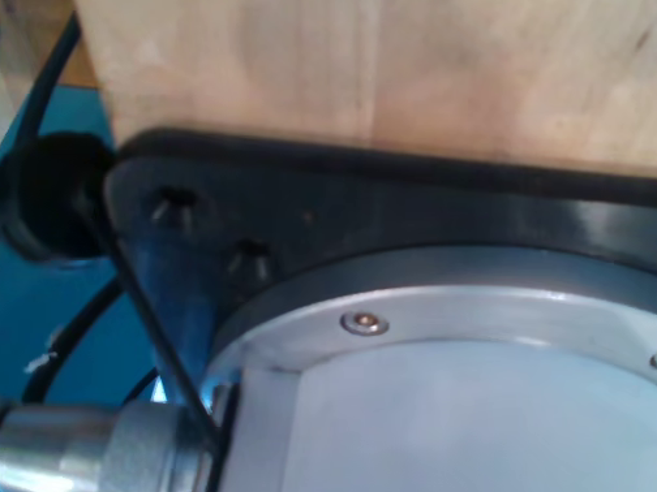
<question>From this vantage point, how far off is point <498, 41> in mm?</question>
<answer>About 111 millimeters.</answer>
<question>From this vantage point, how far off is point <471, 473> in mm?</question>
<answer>About 120 millimeters.</answer>
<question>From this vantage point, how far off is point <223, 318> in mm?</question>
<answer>About 150 millimeters.</answer>
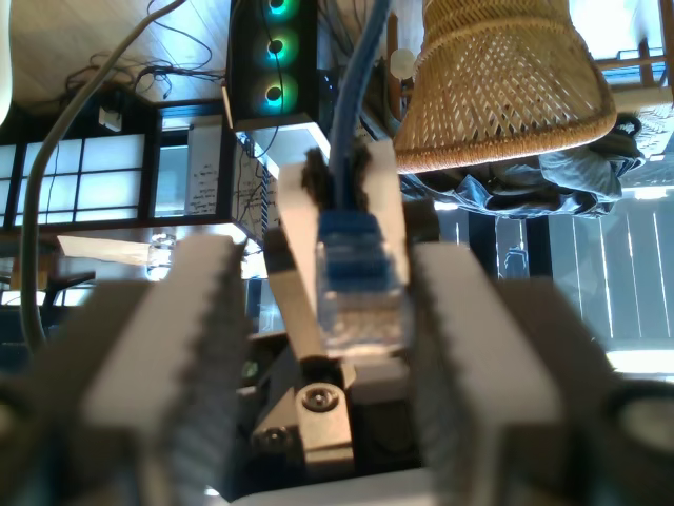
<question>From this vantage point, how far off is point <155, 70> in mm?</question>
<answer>About 2314 millimeters.</answer>
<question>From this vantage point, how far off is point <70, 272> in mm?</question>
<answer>About 2210 millimeters.</answer>
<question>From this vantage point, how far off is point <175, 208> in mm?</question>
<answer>About 2633 millimeters.</answer>
